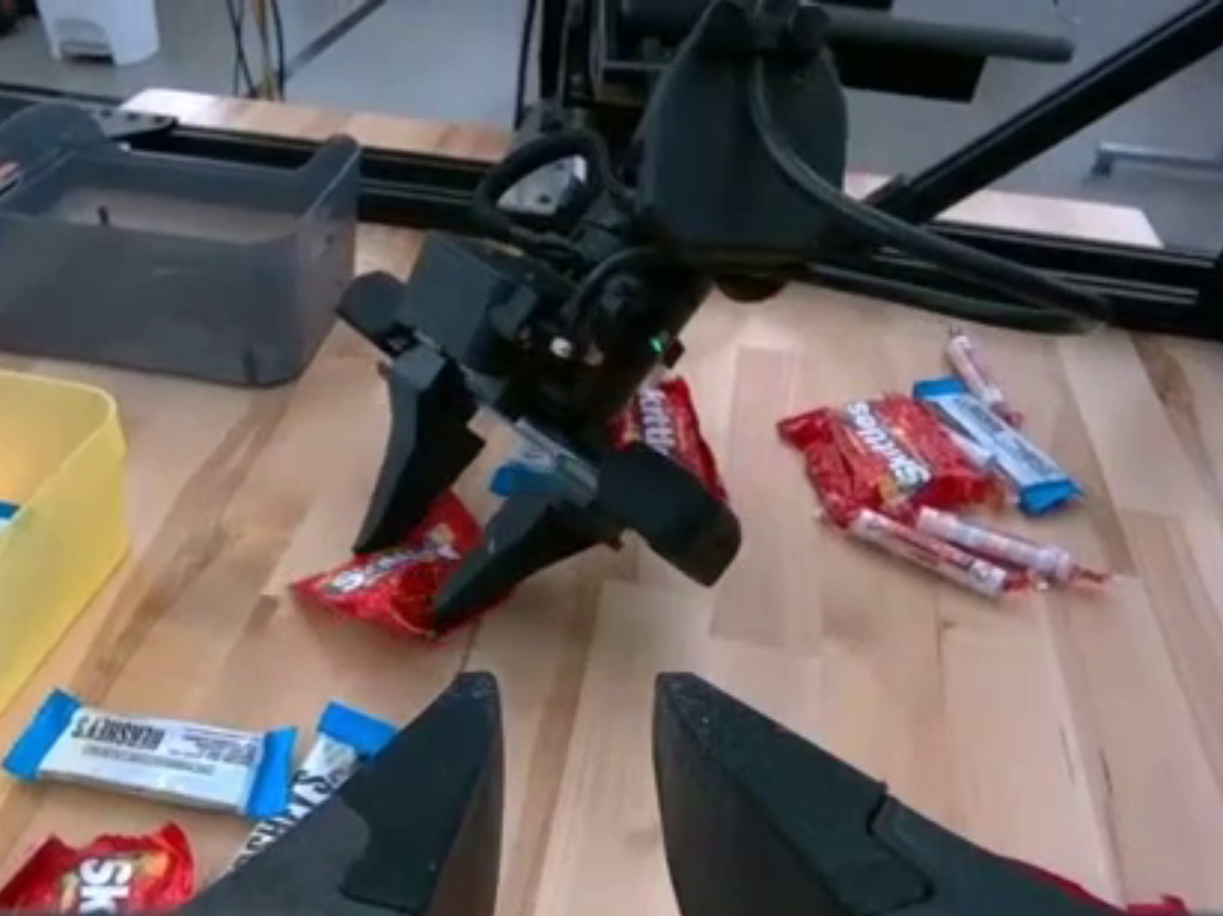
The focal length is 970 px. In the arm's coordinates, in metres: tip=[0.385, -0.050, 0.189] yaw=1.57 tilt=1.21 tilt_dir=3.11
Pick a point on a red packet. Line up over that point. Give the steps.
Red packet: pixel (123, 875)
Where the gripper would land: below the image
Error right in the image: about -0.109 m
Error up in the image: about 0.082 m
Image right, in the arm's axes = (cos(yaw), sin(yaw)) = (cos(1.57), sin(1.57)) = (0.001, 1.000)
Image up, in the arm's axes = (-sin(yaw), cos(yaw)) = (-1.000, 0.001)
Move = error right * image right + error up * image up = -0.109 * (0.001, 1.000) + 0.082 * (-1.000, 0.001) = (-0.082, -0.109) m
Target = tip + move = (0.385, -0.050) + (-0.082, -0.109) = (0.303, -0.159) m
Distance to move = sqrt((-0.082)^2 + (-0.109)^2) = 0.136 m
Lined up already (within 0.02 m)? 0.136 >= 0.02, so no
